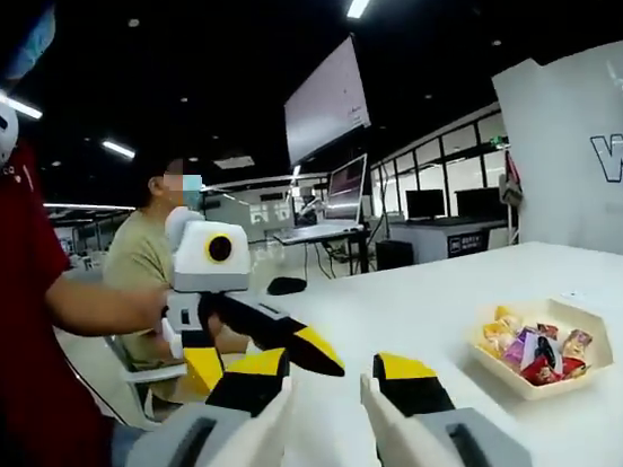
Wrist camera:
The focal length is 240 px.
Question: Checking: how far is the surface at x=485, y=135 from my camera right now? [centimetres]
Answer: 275.1cm.

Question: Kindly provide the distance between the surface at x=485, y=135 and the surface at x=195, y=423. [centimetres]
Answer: 416.2cm.

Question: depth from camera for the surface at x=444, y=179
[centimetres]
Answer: 391.7cm.

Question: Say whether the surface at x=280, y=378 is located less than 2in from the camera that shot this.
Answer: No.

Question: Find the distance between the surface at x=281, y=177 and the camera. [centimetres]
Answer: 526.8cm.

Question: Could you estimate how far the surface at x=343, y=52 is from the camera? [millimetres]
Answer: 625mm.

